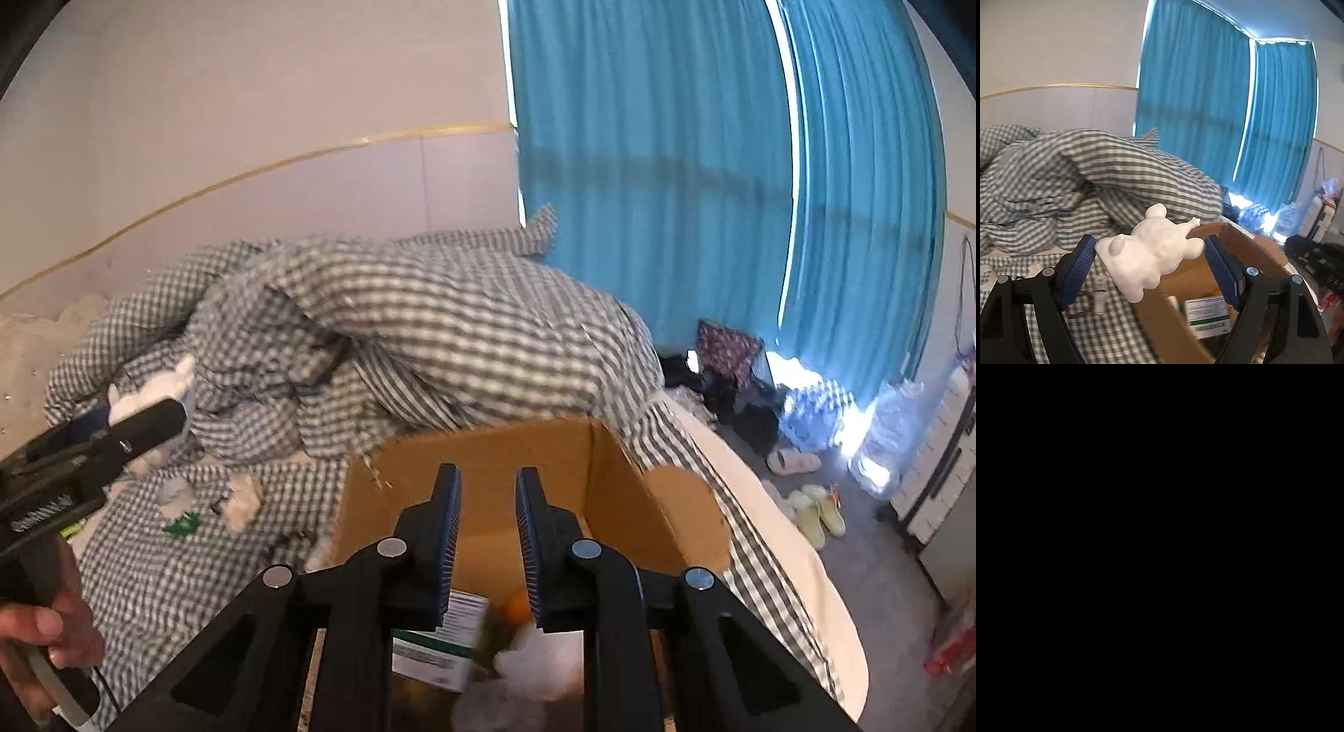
Question: How far is pixel (1064, 118) from where the picture was taken? (Unit: cm)
Answer: 103.7 centimetres, roughly.

Question: Can you see whether the open cardboard box near (1246, 252) or the white animal figurine near (1153, 257) is farther from the camera?
Answer: I'd go with the open cardboard box.

Question: From the viewpoint of this shot, is the small tube near (1100, 294) under 20 centimetres away? Yes or no?
Answer: No

Question: Order pixel (1127, 65) and pixel (1286, 106) by distance to the camera: which is closest?
Answer: Pretty sure it's pixel (1127, 65).

Question: For this image, is the camera closer to pixel (1018, 111) or not, when compared with pixel (1190, 205)? Yes or no?
Answer: No

Question: Looking at this photo, what's the depth of pixel (1179, 101)? (Unit: cm)
Answer: Somewhere near 151.4 centimetres.

Question: How far do you reckon the small tube near (1100, 294) is from pixel (1286, 106)? (Unit: cm)
Answer: The distance is about 243.9 centimetres.

